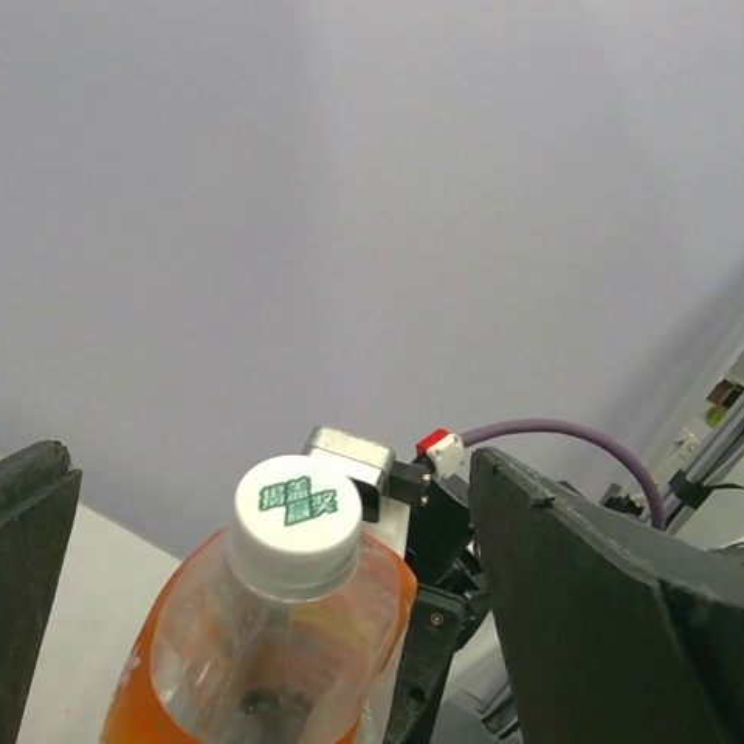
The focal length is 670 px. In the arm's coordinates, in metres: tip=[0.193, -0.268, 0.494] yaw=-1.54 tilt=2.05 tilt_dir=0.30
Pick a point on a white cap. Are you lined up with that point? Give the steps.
White cap: pixel (295, 502)
Where the gripper would land if it went straight down: (253, 482)
Error right in the image ≈ 0.011 m
Error up in the image ≈ -0.003 m
Image right, in the arm's axes = (cos(yaw), sin(yaw)) = (cos(-1.54), sin(-1.54)) = (0.031, -1.000)
Image up, in the arm's axes = (-sin(yaw), cos(yaw)) = (1.000, 0.031)
Move = error right × image right + error up × image up = 0.011 × (0.031, -1.000) + (-0.003) × (1.000, 0.031) = (-0.003, -0.011) m
Target = tip + move = (0.193, -0.268) + (-0.003, -0.011) = (0.190, -0.279) m
Distance to move = √((-0.003)² + (-0.011)²) = 0.011 m
Lined up (within 0.02 m)? 0.011 < 0.02, so yes
